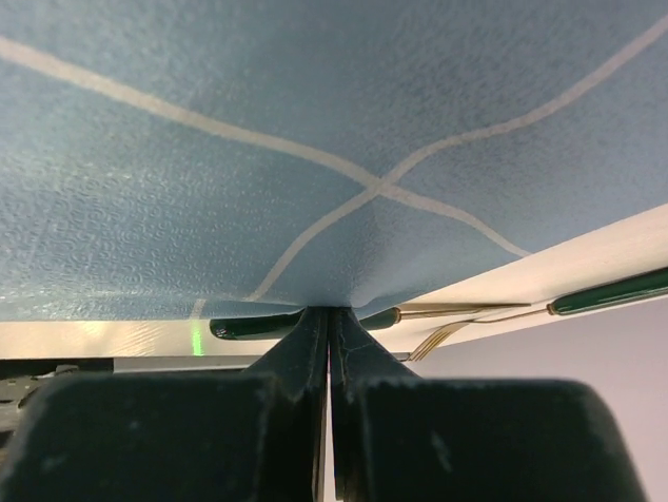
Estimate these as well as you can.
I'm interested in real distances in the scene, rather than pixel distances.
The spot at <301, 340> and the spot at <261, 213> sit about 3.2 centimetres from each other.
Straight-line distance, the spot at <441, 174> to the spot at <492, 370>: 45.0 centimetres.
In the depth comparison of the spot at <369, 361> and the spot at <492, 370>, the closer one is the spot at <369, 361>.
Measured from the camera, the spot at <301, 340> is 9.8 centimetres away.
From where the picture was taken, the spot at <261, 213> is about 8.8 centimetres away.
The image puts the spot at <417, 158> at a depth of 8.1 centimetres.
